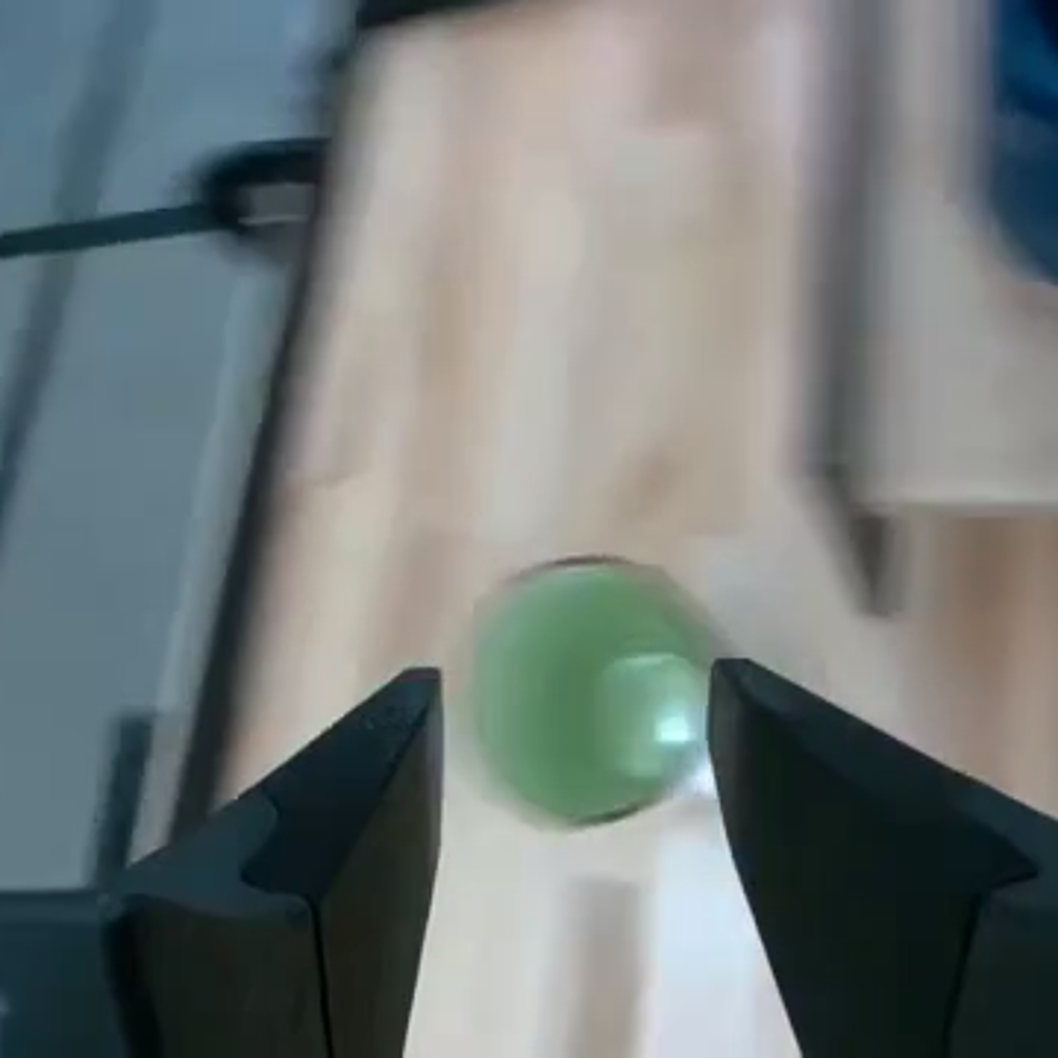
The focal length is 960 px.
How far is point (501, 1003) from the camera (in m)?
0.40
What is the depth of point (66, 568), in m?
1.79
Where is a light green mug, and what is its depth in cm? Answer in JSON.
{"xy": [586, 692], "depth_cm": 32.8}
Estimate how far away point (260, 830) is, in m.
0.07
